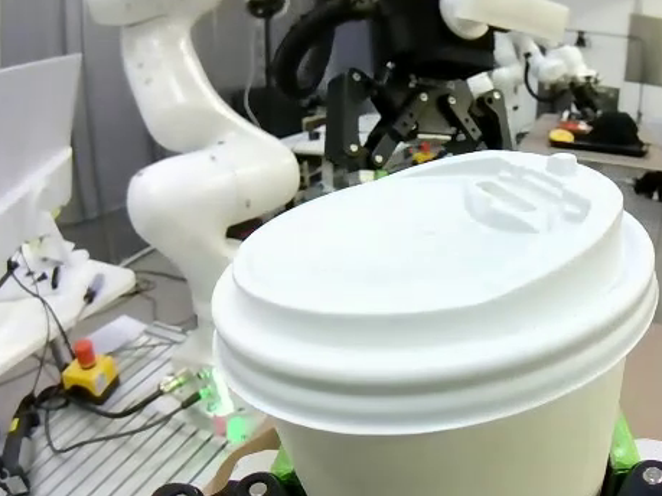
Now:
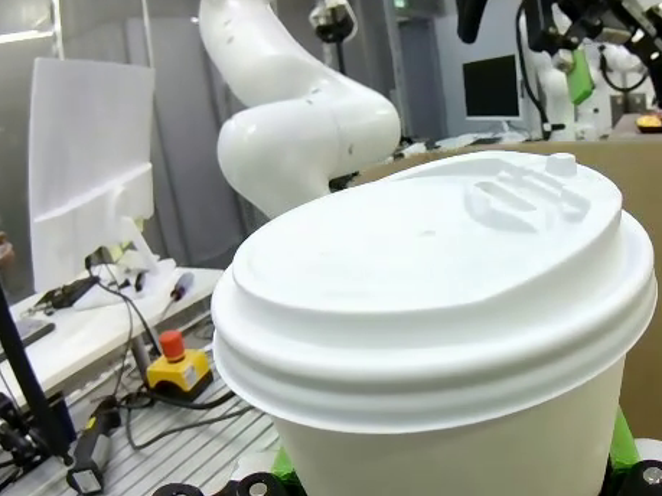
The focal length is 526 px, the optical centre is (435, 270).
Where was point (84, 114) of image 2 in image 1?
[9, 120]
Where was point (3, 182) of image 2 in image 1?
out of view
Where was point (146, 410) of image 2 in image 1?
[61, 410]
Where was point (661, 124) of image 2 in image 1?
[573, 140]
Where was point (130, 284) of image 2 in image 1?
[46, 278]
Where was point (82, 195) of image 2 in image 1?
[5, 197]
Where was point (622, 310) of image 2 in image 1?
on the gripper
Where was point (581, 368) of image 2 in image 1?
on the gripper
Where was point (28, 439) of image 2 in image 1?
out of view
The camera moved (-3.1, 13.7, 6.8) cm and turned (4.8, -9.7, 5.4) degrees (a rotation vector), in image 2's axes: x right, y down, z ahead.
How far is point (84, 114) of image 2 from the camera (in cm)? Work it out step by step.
Match in image 1: (9, 120)
Lens distortion: too large to triangulate
Estimated depth ≈ 74.6 cm
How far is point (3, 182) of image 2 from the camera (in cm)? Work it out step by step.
Match in image 1: out of view, so can't triangulate
Estimated depth ≈ 185.4 cm
